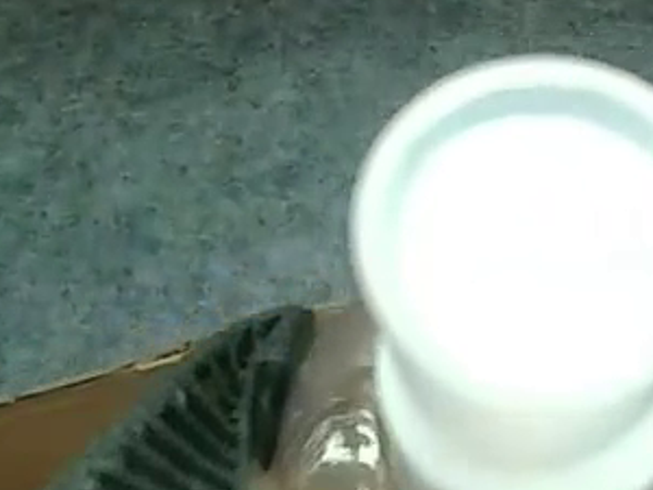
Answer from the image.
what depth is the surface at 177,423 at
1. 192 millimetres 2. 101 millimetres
2
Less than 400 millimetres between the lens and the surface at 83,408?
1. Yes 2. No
1
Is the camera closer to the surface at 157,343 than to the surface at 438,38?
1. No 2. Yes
2
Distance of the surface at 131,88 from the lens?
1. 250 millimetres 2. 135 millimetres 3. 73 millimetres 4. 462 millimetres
1
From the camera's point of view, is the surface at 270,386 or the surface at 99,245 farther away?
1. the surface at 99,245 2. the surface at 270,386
1
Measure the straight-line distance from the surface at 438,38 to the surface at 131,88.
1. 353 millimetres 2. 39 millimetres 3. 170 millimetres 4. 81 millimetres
4
